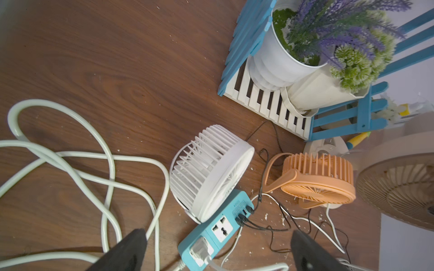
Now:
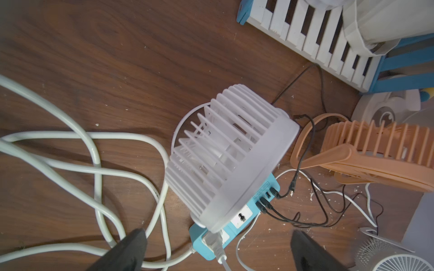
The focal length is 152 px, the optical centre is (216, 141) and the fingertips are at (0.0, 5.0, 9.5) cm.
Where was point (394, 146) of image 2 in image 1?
[325, 170]
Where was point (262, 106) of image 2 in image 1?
[229, 136]
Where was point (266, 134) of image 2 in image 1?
[229, 150]
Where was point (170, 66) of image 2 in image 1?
[174, 116]
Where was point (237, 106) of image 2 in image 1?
[215, 136]
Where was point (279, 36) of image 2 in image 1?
[243, 103]
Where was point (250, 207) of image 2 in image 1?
[230, 221]
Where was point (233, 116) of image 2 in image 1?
[212, 142]
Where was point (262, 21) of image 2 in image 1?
[233, 95]
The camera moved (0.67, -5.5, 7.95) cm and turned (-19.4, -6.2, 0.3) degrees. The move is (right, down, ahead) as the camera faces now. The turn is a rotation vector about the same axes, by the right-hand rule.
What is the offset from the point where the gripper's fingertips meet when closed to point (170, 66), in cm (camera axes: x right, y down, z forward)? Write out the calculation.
Same point in image 1: (174, 116)
Lens distortion: small
Without the rotation = (174, 116) rotated by (19.4, 6.2, -0.3) degrees = (187, 59)
Shift in x = 187 - 170 = 17 px
Pixels from centre = 187 - 216 = -29 px
Depth = (focal length × move right - pixels from centre × move ahead) / shift = (152 × 0.67 - (-29) × 7.95) / 17 = (101.84 - (-230.55)) / 17 = 332.39 / 17 = 19.6 cm
Right of the camera ≈ -6.0 cm
Down from the camera ≈ -9.1 cm
Offset = (right, down, depth) - fingertips = (-6.0, -9.1, 19.6) - (0.0, 5.0, 9.5) = (-6.0, -14.1, 10.1) cm
Would the fingertips close on that exact spot? no
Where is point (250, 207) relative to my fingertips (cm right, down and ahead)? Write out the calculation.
Same point in image 1: (230, 221)
Lens distortion: small
Without the rotation = (230, 221) rotated by (19.4, 6.2, -0.3) degrees = (245, 164)
Shift in y = 164 - 207 = -43 px
Pixels from centre = 164 - 141 = 23 px
Depth = (focal length × move down - pixels from centre × move ahead) / shift = (152 × (-5.5) - 23 × 7.95) / (-43) = (-836 - 182.85) / (-43) = -1018.85 / (-43) = 23.7 cm
Right of the camera ≈ 5.2 cm
Down from the camera ≈ 9.7 cm
Offset = (right, down, depth) - fingertips = (5.2, 9.7, 23.7) - (0.0, 5.0, 9.5) = (5.2, 4.7, 14.2) cm
Would the fingertips close on that exact spot? no
